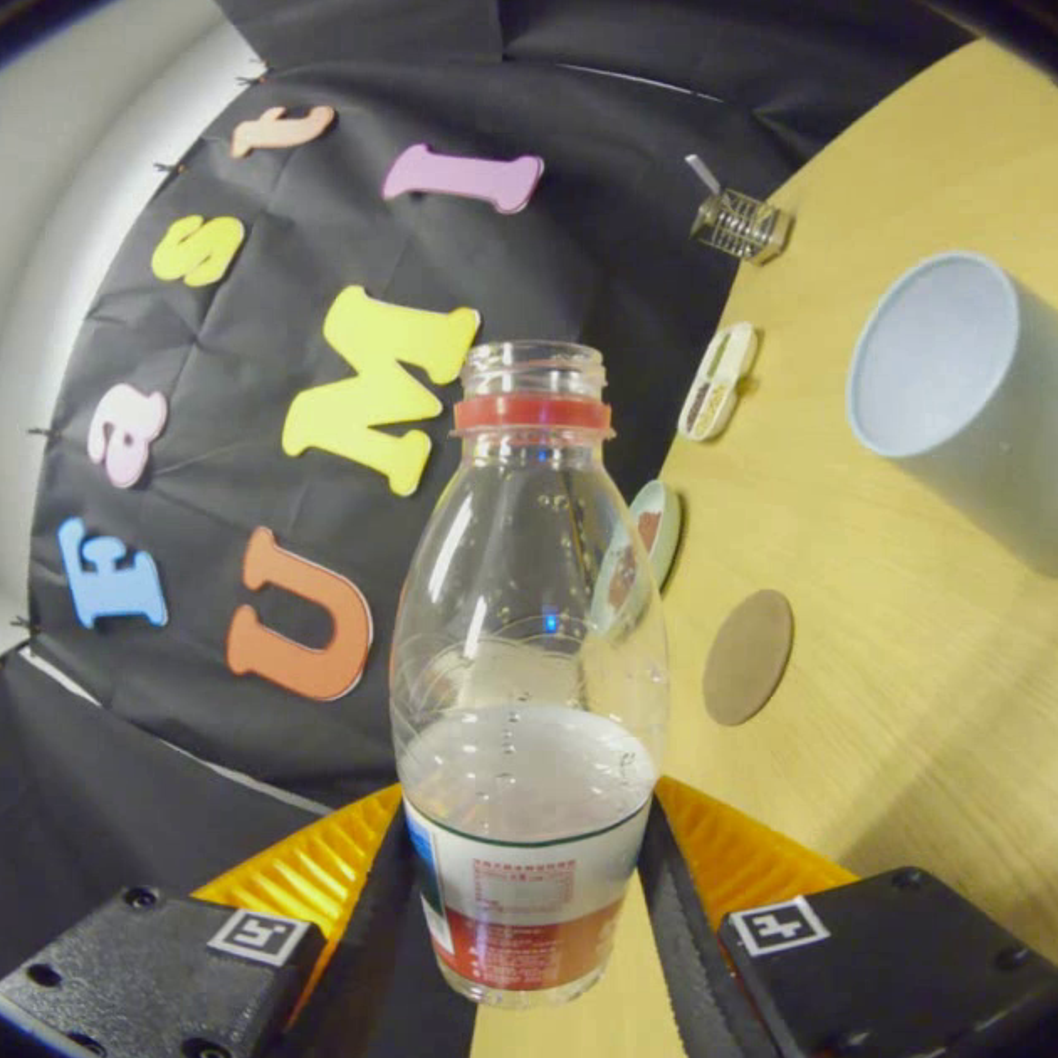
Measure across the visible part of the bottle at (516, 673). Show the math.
Real span: about 5.5 cm
Edges: (392, 673), (665, 673)
Span in pixels = 665 - 392 = 273 px
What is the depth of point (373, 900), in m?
0.089
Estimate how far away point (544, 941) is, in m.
0.105
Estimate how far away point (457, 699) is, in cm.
9.9
